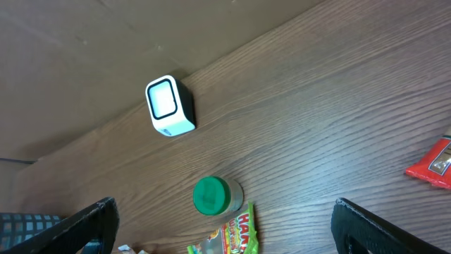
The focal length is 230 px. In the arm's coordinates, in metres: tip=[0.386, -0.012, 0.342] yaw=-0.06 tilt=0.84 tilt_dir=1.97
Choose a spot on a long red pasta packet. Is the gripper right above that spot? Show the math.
Long red pasta packet: pixel (430, 169)
Spot straight below the gripper: (313, 200)
Offset right in the picture ≈ 0.159 m
Offset up in the picture ≈ 0.042 m
Picture right, in the arm's axes = (cos(yaw), sin(yaw)) = (cos(-0.06), sin(-0.06)) = (0.998, -0.060)
Picture up, in the arm's axes = (-sin(yaw), cos(yaw)) = (0.060, 0.998)
Move = offset right · picture right + offset up · picture up = 0.159 · (0.998, -0.060) + 0.042 · (0.060, 0.998) = (0.161, 0.032) m
Goal = tip + move = (0.386, -0.012) + (0.161, 0.032) = (0.547, 0.020) m
Length of the move = √(0.161² + 0.032²) = 0.164 m
Lined up (within 0.02 m)? 0.164 ≥ 0.02, so no
